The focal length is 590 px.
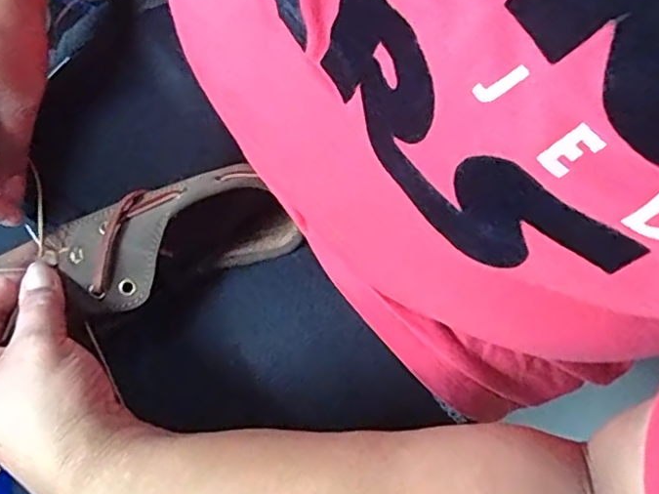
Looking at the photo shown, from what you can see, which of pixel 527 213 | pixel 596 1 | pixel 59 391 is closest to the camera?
pixel 596 1

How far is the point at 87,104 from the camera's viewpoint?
33.1 cm

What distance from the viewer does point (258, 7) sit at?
21.7 centimetres

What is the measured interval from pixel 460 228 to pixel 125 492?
6.21 inches

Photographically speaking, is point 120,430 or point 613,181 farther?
point 120,430

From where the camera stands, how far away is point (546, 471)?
21.6 cm

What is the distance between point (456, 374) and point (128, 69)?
249mm

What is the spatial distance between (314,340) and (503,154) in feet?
0.676

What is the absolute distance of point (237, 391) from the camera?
0.325m

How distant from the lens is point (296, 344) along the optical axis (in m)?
0.337

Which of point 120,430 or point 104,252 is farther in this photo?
point 104,252

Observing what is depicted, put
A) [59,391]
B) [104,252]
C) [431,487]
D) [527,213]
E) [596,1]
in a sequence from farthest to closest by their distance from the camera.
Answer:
[104,252] → [59,391] → [431,487] → [527,213] → [596,1]

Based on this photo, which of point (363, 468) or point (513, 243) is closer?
point (513, 243)

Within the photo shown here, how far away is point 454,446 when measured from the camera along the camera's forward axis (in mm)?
223

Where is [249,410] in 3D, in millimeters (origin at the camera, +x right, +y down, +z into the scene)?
(-44, 87, 322)

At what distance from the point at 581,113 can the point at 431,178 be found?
0.164 feet

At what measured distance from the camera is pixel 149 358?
0.328 m

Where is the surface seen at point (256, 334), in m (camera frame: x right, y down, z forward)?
(-0.043, 0.049, 0.338)

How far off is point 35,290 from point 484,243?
0.219m

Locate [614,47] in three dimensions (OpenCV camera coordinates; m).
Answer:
(0.060, -0.043, 0.130)

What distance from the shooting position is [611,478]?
0.670 ft

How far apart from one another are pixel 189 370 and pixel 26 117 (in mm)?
160

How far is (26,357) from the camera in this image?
0.818ft
